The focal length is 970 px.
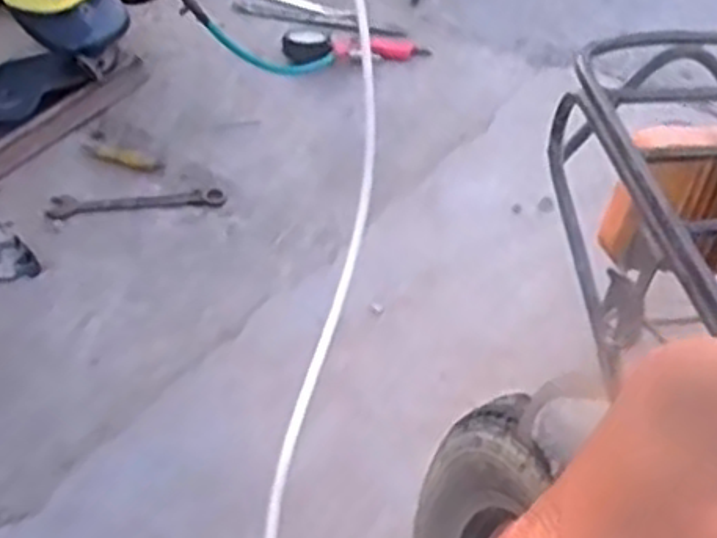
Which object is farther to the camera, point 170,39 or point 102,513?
point 170,39

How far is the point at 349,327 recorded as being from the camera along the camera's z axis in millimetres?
1155

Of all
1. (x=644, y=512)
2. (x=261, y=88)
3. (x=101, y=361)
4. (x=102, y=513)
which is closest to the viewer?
(x=644, y=512)

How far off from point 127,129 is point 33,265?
296 mm

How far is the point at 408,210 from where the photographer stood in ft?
4.34

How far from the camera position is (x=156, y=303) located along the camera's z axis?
1213mm

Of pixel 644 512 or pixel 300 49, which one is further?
pixel 300 49

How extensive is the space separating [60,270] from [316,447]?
44.2cm

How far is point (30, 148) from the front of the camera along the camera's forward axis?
4.582ft

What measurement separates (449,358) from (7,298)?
57.3 centimetres

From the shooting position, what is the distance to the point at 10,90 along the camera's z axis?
4.882 ft

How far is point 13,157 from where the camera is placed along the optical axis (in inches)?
54.53

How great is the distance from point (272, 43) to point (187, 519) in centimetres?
84.6

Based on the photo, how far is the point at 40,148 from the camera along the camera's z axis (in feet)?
4.60

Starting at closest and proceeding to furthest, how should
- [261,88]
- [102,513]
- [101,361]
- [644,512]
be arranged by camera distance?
[644,512]
[102,513]
[101,361]
[261,88]

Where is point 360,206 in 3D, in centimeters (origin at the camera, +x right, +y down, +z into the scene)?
(0.0, -8.5, 132.8)

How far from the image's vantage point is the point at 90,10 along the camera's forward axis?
989mm

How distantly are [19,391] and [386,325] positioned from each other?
17.62 inches

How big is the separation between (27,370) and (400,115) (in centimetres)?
64.6

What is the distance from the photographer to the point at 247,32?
5.212ft

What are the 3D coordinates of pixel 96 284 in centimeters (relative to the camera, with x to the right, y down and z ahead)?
(-34.1, 2.1, 123.5)

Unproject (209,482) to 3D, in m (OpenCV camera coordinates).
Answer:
(-0.157, 0.223, 0.994)

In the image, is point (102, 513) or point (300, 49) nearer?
point (102, 513)
